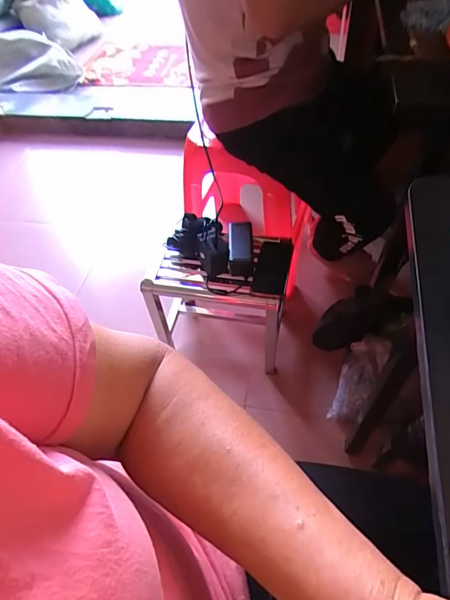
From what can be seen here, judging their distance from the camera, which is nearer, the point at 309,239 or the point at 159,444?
the point at 159,444

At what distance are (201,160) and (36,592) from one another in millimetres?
994

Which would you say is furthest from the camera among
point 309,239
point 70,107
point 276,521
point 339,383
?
point 70,107

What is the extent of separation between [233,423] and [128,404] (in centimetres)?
7.1

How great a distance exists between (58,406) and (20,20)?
251.2cm

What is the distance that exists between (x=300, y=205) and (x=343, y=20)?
621 mm

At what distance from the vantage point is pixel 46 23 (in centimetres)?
198.3

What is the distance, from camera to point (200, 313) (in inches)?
45.55

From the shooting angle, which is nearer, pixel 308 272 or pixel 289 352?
pixel 289 352

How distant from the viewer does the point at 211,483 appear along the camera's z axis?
23.7 cm

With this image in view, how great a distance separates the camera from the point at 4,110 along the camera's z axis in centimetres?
179.9

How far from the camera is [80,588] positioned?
0.16 meters

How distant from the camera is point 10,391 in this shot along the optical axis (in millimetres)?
183

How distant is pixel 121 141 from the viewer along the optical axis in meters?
1.95

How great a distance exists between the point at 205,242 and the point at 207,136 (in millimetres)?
295

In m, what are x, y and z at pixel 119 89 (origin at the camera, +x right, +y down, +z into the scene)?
(-0.529, -1.053, 2.056)

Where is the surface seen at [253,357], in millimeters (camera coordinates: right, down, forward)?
(78, 159, 1133)

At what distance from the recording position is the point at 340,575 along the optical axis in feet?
0.61

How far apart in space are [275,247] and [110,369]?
0.78 meters

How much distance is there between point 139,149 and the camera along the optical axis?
1895mm

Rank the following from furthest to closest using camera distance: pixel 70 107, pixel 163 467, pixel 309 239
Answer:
pixel 70 107, pixel 309 239, pixel 163 467

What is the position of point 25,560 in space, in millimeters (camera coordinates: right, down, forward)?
(-74, 96, 152)

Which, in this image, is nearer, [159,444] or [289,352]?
[159,444]
